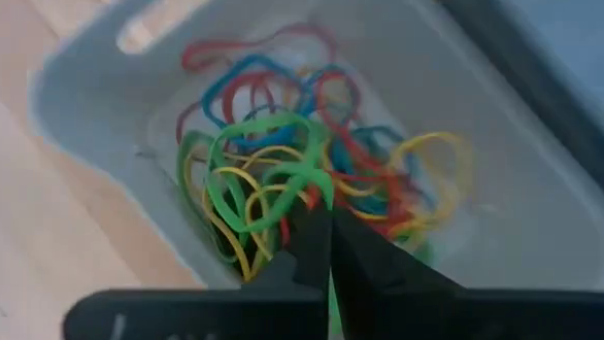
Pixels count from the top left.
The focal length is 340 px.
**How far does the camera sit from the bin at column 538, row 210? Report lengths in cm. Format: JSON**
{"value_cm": 20.0}

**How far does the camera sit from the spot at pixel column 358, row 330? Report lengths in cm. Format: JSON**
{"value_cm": 7.4}

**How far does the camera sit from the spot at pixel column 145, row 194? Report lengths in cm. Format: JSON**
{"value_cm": 15.1}

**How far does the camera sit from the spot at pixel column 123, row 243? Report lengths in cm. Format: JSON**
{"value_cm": 19.1}

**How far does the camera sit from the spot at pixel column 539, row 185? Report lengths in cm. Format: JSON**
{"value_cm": 20.1}

